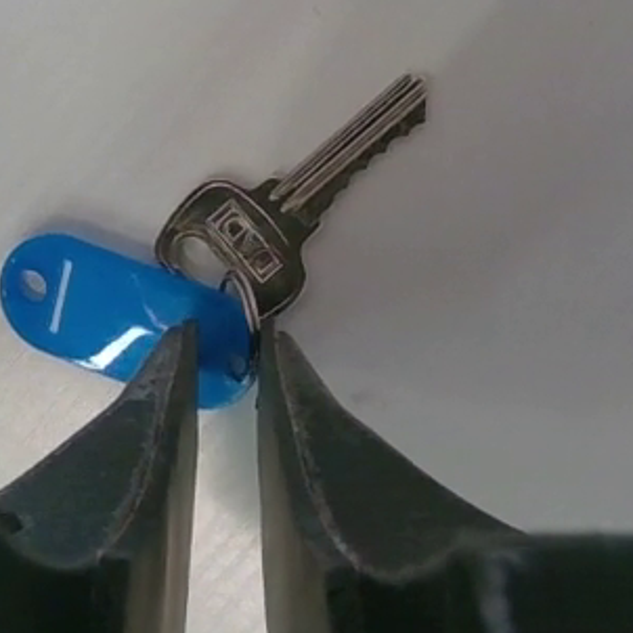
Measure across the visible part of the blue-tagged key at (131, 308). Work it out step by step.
Actual size ≈ 2.2 cm
Opposite edges: (108, 377), (148, 262)
Size in the image = √((148 − 108)² + (377 − 262)²) = 122 px
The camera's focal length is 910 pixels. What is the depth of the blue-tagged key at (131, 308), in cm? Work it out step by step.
Distance = focal length × actual size / size in the image = 910 × 2.2 / 122 = 16.4 cm
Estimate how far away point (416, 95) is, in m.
0.15
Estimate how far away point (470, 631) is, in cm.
3.5
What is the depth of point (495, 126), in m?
0.15
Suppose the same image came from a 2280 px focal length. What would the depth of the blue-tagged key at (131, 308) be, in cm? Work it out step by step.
Distance = focal length × actual size / size in the image = 2280 × 2.2 / 122 = 41.1 cm
